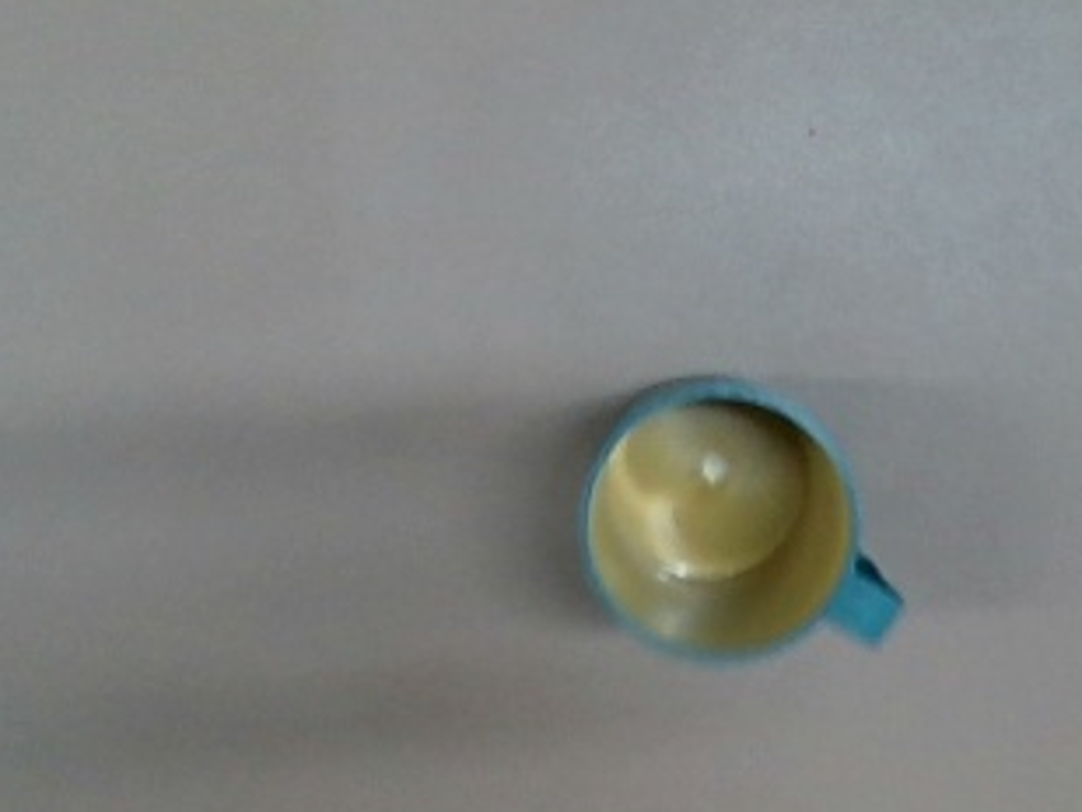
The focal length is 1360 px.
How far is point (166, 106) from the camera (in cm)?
46.3
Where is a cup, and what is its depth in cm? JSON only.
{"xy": [716, 505], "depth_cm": 49.1}
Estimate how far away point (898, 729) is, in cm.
51.2
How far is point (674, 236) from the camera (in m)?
0.472
